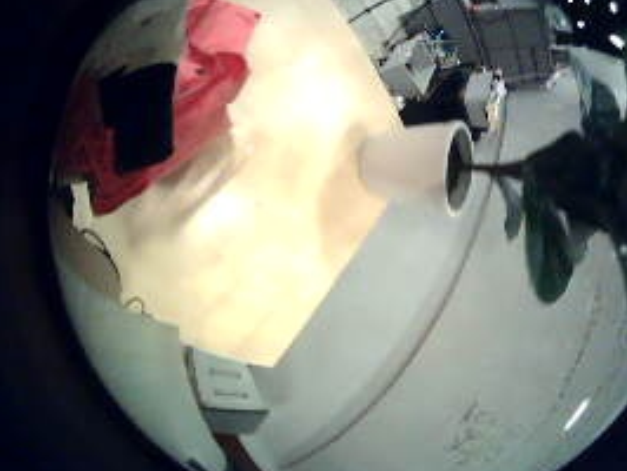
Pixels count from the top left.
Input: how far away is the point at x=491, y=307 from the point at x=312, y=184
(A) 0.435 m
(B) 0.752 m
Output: (B)
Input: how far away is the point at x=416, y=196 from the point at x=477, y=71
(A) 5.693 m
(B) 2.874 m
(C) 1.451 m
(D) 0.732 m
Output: (C)
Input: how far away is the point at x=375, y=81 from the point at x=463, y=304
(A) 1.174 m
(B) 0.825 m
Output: (B)
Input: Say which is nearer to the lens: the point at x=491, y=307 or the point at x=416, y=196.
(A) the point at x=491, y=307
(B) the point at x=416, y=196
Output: (B)
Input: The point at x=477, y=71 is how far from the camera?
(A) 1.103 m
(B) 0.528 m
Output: (B)
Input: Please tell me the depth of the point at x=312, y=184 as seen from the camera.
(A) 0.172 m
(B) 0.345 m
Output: (B)
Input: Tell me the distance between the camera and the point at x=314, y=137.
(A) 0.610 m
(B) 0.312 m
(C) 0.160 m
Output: (B)
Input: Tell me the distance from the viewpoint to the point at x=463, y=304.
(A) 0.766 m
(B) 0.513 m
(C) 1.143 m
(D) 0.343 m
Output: (B)
